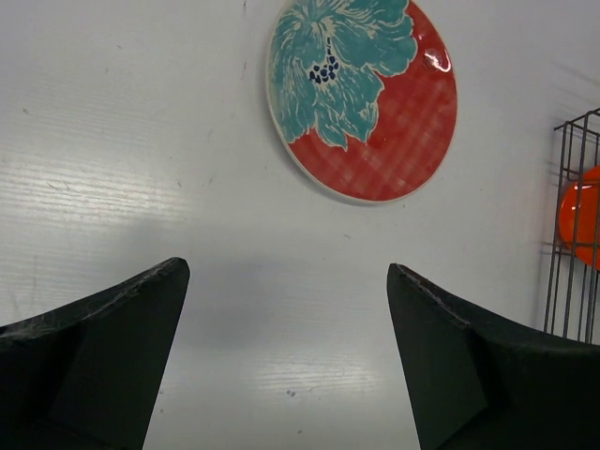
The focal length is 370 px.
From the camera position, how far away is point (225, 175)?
321mm

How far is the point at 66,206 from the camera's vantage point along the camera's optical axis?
274 millimetres

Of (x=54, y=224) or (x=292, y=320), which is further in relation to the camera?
(x=292, y=320)

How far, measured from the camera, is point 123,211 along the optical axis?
289mm

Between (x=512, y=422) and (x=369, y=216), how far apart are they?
32.2cm

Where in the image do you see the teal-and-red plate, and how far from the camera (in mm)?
[366,94], 362 mm

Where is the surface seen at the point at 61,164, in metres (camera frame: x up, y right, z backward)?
(0.048, -0.178, -0.272)

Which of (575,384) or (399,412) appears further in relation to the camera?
(399,412)

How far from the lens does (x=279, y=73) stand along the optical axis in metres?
0.317

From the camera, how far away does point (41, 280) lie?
268mm

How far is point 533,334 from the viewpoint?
0.253 ft

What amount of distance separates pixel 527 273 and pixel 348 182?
0.988ft

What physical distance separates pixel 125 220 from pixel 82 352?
0.757 feet

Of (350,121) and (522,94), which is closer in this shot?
(350,121)

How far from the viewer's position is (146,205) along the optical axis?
29.6 cm

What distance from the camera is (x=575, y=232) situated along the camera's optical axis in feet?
1.544

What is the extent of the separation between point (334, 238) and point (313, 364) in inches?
4.87

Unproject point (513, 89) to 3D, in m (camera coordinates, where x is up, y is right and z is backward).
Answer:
(0.178, 0.273, -0.467)
